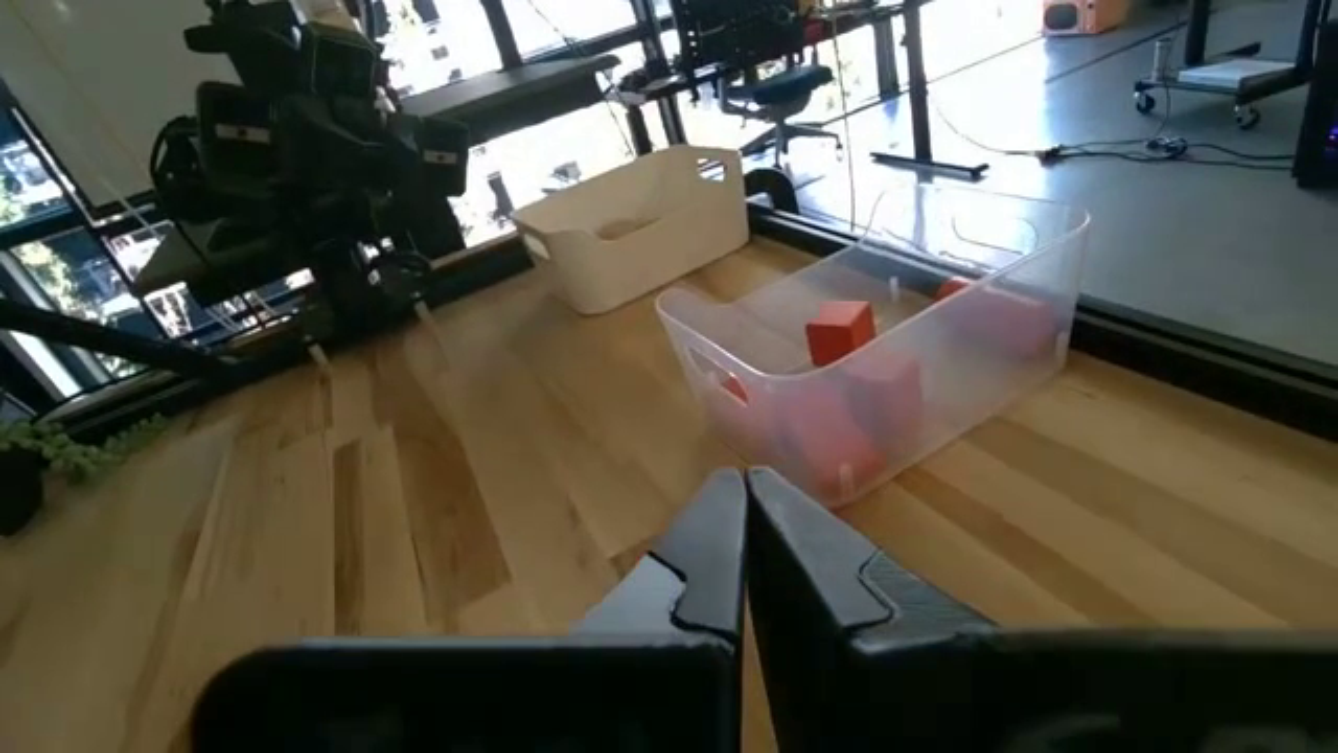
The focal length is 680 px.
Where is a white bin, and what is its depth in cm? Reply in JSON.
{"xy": [665, 222], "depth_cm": 59.4}
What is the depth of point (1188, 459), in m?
0.30
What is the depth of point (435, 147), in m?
0.56
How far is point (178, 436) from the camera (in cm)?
60.0
